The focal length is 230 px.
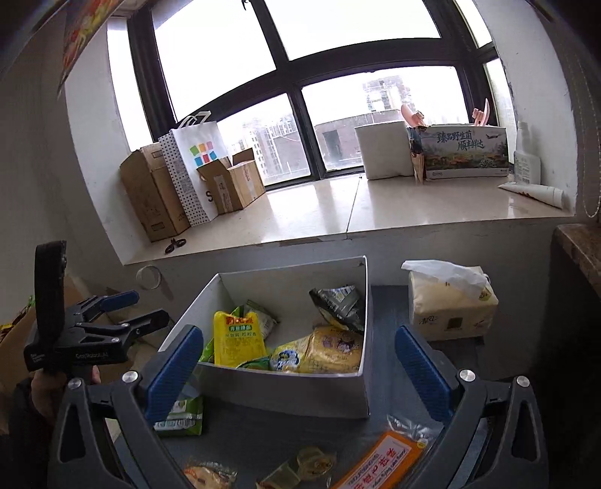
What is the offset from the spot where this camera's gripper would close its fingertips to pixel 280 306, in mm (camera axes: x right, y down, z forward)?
(-31, 51, 307)

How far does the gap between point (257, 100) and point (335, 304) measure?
36.10 inches

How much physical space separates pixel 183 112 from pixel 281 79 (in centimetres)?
59.3

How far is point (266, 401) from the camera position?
26.3 cm

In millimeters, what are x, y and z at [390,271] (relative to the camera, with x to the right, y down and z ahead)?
(184, 23, 428)

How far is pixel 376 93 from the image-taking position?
68.6cm

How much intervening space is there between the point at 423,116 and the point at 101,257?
1.511 meters

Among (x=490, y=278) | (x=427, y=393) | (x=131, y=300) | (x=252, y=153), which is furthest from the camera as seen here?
(x=252, y=153)

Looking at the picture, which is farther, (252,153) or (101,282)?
(101,282)

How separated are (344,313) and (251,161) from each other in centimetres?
81.9

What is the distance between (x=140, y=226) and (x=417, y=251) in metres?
1.070

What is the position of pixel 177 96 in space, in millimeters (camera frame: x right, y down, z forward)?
(-648, -886, 896)

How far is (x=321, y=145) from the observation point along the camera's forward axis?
87.4 cm

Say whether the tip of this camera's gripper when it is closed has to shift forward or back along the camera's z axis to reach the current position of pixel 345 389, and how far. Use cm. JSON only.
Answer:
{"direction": "forward", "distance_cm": 7.1}

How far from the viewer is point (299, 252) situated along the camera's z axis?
470 mm

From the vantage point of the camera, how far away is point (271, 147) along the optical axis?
0.940 meters

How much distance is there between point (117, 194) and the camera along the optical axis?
2.466 ft

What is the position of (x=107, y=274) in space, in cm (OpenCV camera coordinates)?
(-99.4, 7.6, 91.5)

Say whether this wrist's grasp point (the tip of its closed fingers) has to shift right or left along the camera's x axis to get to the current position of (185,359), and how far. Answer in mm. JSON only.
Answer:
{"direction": "left", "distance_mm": 51}

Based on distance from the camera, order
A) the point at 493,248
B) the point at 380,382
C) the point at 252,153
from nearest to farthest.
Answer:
the point at 380,382 < the point at 493,248 < the point at 252,153

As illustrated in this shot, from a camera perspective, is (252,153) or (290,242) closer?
(290,242)

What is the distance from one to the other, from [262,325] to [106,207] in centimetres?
86.7

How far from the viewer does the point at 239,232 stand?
610mm

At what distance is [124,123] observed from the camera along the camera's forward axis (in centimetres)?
73.6

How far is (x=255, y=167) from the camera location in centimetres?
93.9

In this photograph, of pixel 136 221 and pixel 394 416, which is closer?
pixel 394 416

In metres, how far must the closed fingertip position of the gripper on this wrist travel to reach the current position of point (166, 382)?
0.079
